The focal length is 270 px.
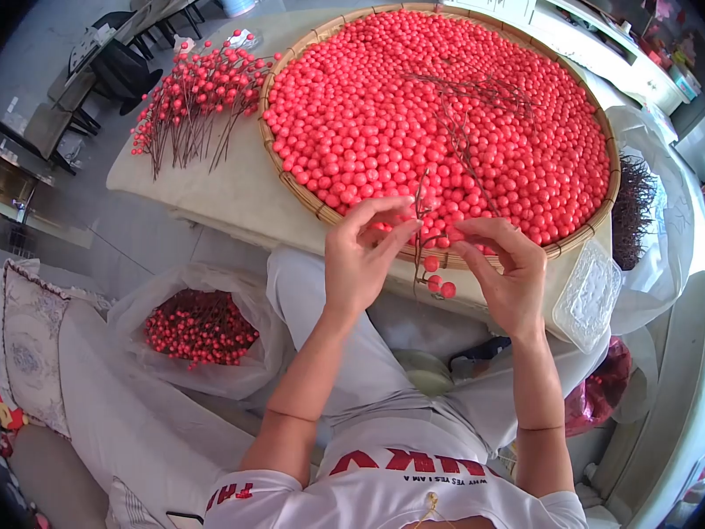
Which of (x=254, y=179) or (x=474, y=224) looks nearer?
(x=474, y=224)

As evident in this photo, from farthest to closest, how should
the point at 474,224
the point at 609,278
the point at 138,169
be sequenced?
the point at 138,169
the point at 609,278
the point at 474,224

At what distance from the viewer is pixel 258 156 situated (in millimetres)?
451

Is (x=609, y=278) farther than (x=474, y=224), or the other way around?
(x=609, y=278)

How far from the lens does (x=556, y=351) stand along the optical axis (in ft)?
1.365

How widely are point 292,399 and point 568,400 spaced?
0.695 metres

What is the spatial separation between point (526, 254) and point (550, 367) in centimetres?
15.1

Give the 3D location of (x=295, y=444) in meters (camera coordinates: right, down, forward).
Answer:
(-0.063, 0.197, 0.245)

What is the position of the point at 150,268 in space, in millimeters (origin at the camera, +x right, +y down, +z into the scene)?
(-1020, 19, 1085)

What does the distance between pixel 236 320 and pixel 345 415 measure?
0.503 m

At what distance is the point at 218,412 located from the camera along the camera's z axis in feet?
2.099

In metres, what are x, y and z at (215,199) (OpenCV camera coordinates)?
(-0.249, -0.118, 0.438)

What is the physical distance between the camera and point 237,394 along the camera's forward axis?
61.6 centimetres

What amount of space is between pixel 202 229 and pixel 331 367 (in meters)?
1.004

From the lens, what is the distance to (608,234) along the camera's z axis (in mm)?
322

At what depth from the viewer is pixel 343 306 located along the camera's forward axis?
0.242 m

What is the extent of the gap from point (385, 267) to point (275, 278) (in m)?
0.281

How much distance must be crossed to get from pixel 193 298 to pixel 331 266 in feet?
2.378

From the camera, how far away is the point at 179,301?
0.762 m

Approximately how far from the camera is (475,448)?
344 mm

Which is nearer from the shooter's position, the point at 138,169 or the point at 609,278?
the point at 609,278

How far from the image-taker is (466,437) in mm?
361

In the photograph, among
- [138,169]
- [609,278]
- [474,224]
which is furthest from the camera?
[138,169]
